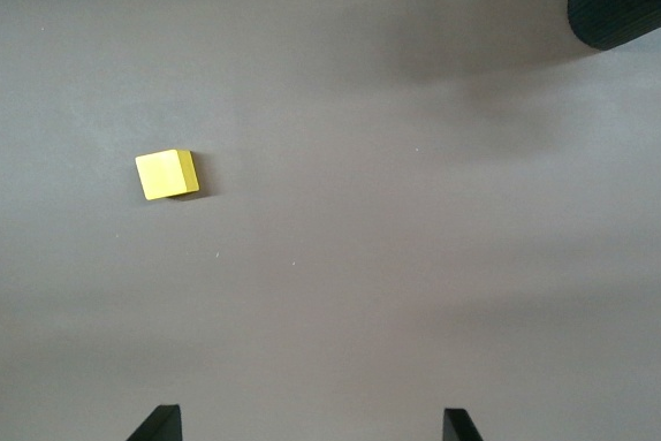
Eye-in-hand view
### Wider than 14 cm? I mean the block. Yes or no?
no

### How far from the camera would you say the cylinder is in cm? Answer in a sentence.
The cylinder sits about 39.6 cm away.

